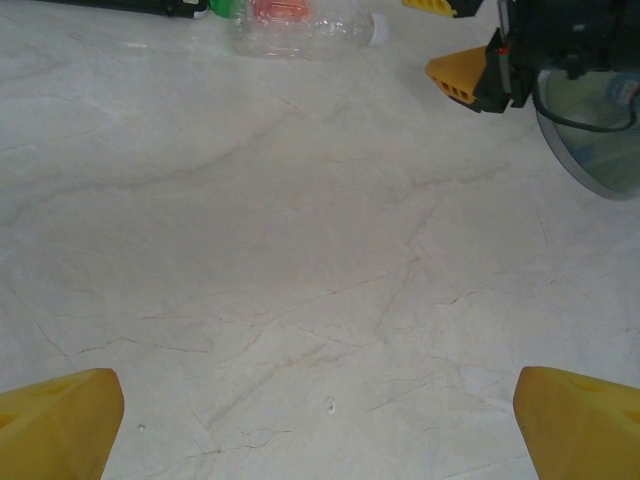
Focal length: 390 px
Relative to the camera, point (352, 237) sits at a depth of 36 cm.
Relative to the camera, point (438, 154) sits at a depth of 44 cm.
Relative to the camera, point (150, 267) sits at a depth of 29 cm.
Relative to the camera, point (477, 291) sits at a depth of 39 cm.
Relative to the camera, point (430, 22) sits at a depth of 51 cm.
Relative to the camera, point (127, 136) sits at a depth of 32 cm.
